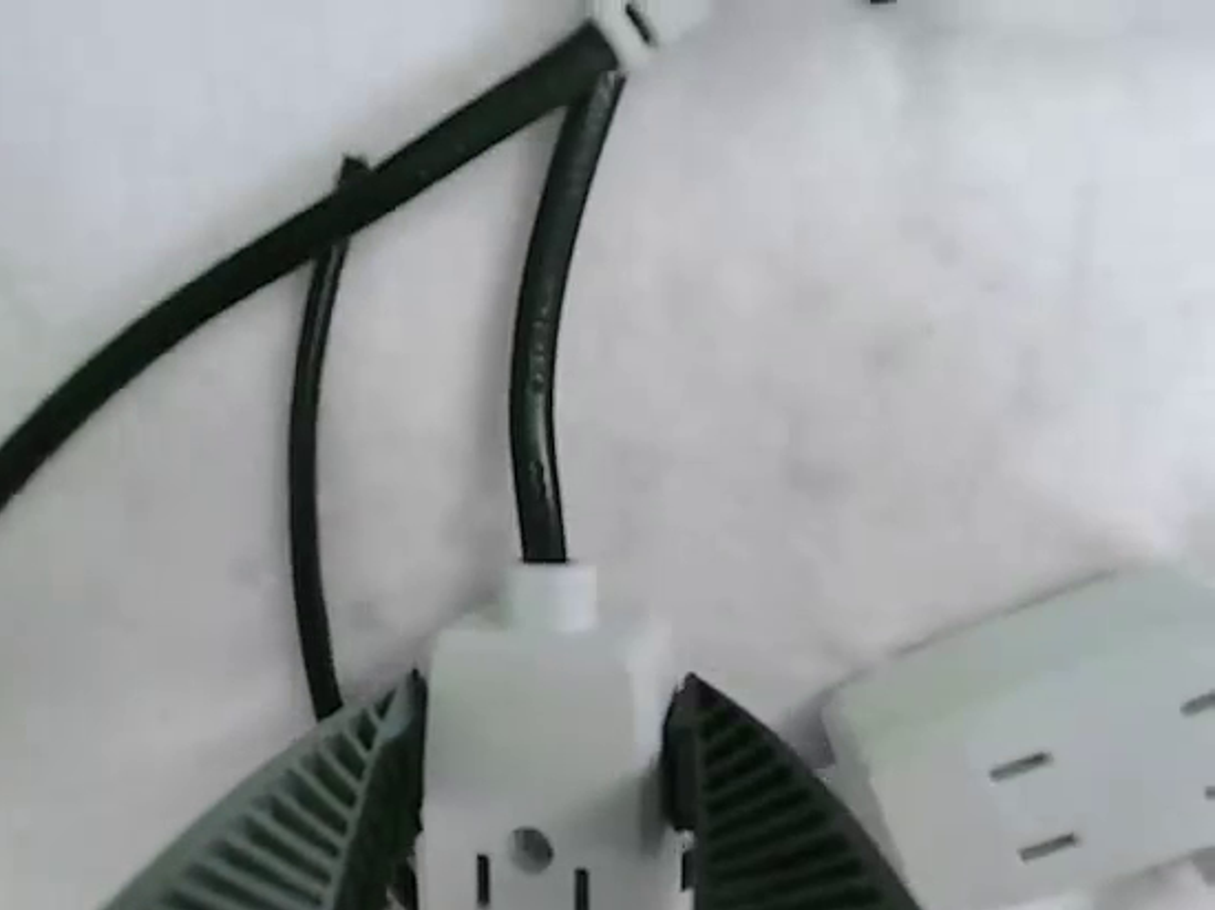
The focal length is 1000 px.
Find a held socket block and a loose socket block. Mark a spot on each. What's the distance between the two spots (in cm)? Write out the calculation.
Held socket block: pixel (542, 886), depth ≈ 12.3 cm
Loose socket block: pixel (1039, 741), depth ≈ 12.6 cm
Difference in the image plane ≈ 6.4 cm
Depth difference = 12.6 - 12.3 = 0.3 cm
Distance = √(difference in the image plane² + depth difference²) = √(6.4² + 0.3²) = 6.4 cm
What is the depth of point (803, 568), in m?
0.143
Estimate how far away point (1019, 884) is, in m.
0.132
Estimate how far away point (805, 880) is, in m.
0.093
